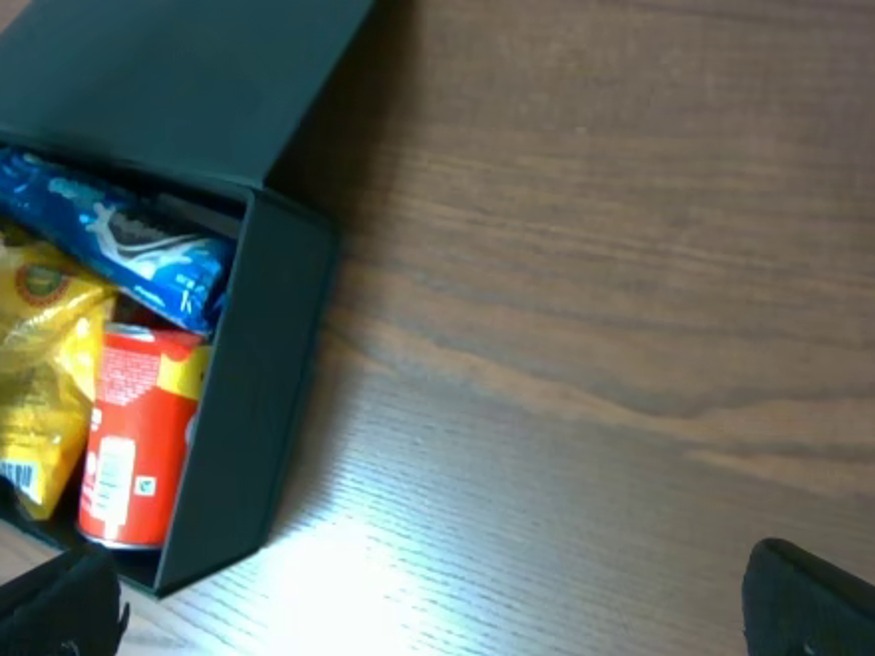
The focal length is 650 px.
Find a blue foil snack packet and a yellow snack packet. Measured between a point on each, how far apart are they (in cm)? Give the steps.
Blue foil snack packet: at (164, 257), depth ≈ 27.5 cm
Yellow snack packet: at (50, 301), depth ≈ 30.2 cm
Difference in the image plane ≈ 6.7 cm
Depth difference = 30.2 − 27.5 = 2.7 cm
Total distance = √(difference in the image plane² + depth difference²) = √(6.7² + 2.7²) = 7.2 cm
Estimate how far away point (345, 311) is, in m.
0.335
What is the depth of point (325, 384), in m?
0.338
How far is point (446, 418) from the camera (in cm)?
31.7
